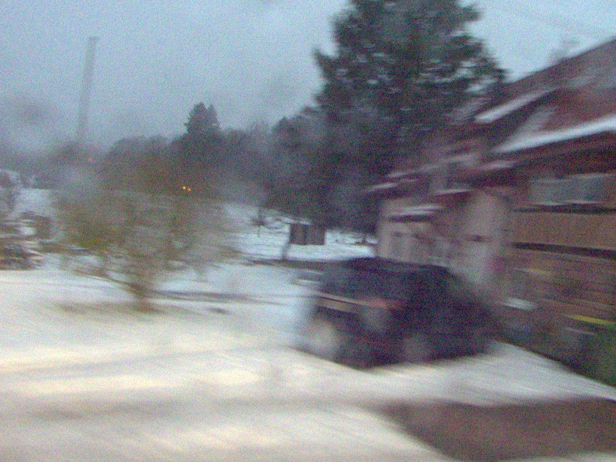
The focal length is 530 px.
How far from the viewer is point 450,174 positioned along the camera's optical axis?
1776cm

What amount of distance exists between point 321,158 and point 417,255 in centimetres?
727

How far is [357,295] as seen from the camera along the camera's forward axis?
7.98m

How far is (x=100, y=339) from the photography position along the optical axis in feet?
24.1

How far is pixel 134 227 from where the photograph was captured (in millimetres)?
9115

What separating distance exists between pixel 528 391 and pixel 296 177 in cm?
2261

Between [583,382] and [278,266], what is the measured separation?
19.7 m

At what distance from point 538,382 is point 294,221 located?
1968cm

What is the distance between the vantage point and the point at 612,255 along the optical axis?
10059 millimetres

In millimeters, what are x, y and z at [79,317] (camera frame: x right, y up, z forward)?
(-3715, -1373, 8891)

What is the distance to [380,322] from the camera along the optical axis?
25.0 ft

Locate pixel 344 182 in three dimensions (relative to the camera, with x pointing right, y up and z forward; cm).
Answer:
(196, 239, 2764)

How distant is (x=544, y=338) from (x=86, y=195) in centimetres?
926

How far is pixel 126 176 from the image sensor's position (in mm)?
9892

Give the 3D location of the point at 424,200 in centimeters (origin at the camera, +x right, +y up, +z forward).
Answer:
(409, 103, 1832)

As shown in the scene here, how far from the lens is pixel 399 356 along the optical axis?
7.83m

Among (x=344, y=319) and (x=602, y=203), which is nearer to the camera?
(x=344, y=319)

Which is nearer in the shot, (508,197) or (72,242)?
(72,242)

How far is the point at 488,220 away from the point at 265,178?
1658 centimetres

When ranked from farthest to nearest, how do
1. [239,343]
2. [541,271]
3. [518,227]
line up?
[518,227], [541,271], [239,343]

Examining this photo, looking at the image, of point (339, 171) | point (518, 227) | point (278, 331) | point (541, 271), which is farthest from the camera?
point (339, 171)

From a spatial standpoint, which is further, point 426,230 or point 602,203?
point 426,230

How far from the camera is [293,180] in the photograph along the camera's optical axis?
2911cm
